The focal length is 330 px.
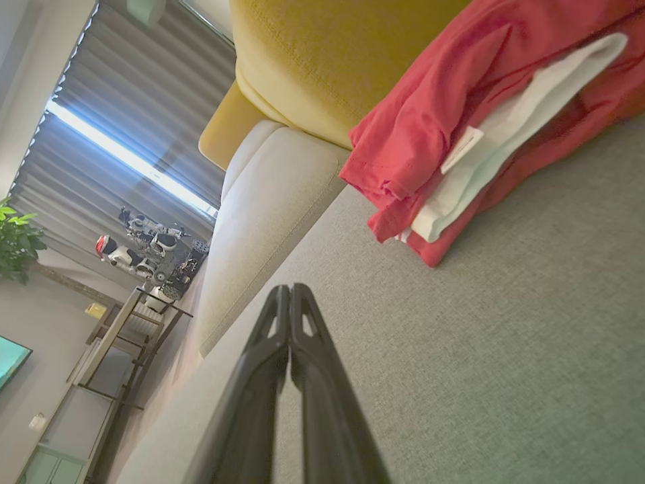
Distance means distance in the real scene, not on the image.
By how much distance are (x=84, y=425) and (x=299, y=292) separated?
2769mm

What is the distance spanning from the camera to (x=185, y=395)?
17.99 inches

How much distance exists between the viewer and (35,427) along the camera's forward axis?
1.819 m

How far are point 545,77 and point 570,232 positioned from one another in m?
0.078

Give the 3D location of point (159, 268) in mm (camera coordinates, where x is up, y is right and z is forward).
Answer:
(-275, -1717, 3327)

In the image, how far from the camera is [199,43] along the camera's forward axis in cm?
319.8

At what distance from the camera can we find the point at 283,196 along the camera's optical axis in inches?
28.46

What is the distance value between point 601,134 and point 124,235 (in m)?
4.232

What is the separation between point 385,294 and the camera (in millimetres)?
238

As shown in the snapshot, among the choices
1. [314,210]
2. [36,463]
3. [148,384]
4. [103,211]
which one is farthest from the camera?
[103,211]

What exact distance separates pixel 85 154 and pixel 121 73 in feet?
2.975

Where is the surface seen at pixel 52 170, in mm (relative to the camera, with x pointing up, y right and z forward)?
(779, -2881, 3275)

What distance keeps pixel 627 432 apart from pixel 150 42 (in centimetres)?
398.1

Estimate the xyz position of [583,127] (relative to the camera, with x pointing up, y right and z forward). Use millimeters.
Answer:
(56, 127, 176)

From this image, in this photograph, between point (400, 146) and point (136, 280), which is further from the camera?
point (136, 280)

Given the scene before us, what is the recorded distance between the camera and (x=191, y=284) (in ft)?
10.813

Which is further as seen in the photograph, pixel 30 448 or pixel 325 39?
pixel 30 448

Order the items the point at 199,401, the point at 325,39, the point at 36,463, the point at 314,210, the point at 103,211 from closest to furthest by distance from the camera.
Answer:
the point at 199,401, the point at 325,39, the point at 314,210, the point at 36,463, the point at 103,211

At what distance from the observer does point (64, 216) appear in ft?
11.278

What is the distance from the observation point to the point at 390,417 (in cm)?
18.0

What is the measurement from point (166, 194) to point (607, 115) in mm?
3947

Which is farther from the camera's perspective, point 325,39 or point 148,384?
point 148,384

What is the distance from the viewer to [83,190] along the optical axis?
3402 millimetres
